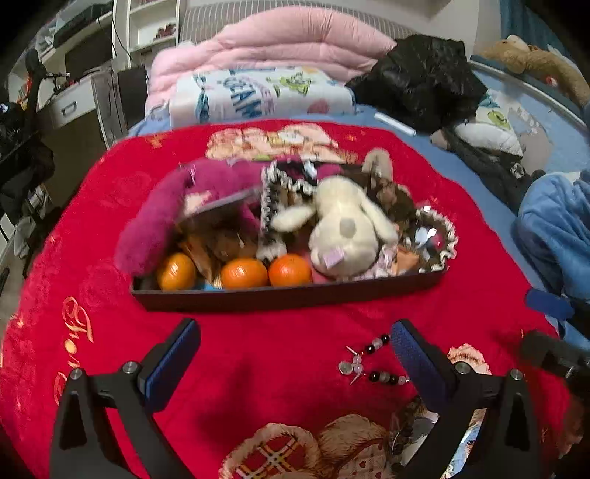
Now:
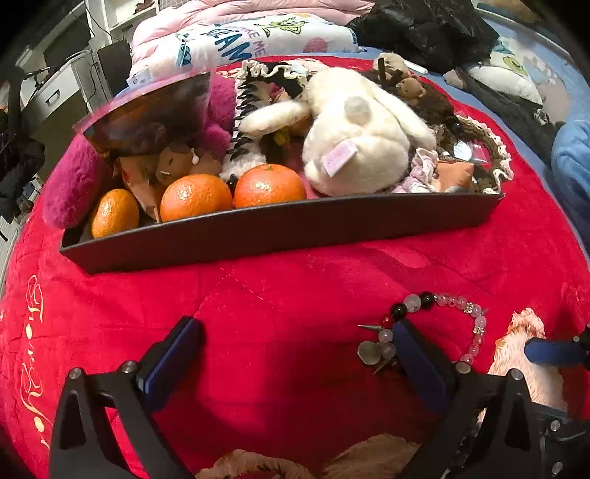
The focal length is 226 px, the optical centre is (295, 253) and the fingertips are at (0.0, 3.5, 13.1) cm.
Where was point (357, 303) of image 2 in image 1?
[341, 341]
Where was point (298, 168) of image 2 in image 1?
[306, 253]
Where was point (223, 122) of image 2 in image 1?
[252, 206]
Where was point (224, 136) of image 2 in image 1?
[256, 223]
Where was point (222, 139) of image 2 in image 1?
[255, 225]
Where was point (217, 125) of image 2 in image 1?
[249, 211]
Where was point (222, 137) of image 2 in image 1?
[255, 224]
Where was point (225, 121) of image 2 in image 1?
[253, 204]
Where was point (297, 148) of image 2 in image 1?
[306, 236]
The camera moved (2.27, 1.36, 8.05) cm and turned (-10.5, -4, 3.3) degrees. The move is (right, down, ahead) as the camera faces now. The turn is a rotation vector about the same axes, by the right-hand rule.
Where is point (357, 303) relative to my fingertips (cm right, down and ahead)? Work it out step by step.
Match in image 1: (341, 341)
Lens distortion: small
With the camera's turn undone = (341, 341) rotated by (10.5, 4, -3.3) degrees = (359, 294)
Parallax in y = 294 - 303 = -9 px, too small to triangulate
Depth ~ 10.9 cm
Right of the camera ~ 3.1 cm
Down from the camera ~ 2.6 cm
Offset = (right, down, depth) - fingertips = (3.1, 2.6, 10.9) - (0.0, 3.5, 13.1) = (3.1, -0.9, -2.2) cm
Is that point where the fingertips would close? maybe
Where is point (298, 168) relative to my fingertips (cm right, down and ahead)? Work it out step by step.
Match in image 1: (306, 253)
Lens distortion: too large to triangulate
Depth ~ 15.0 cm
Right of the camera ~ 0.2 cm
Down from the camera ~ -5.9 cm
Offset = (right, down, depth) - fingertips = (0.2, -5.9, 15.0) - (0.0, 3.5, 13.1) = (0.2, -9.4, 1.9) cm
Is that point where the fingertips would close? no
